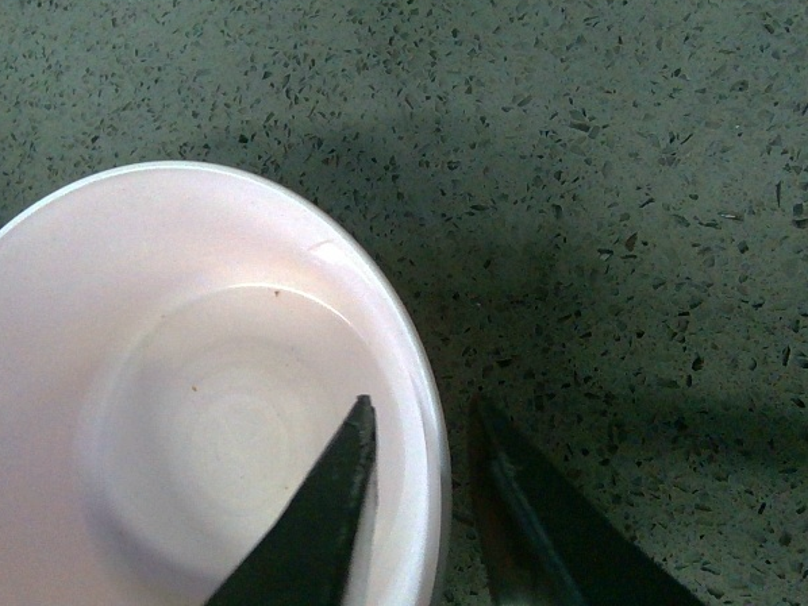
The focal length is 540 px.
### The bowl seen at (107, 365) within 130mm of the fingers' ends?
Yes

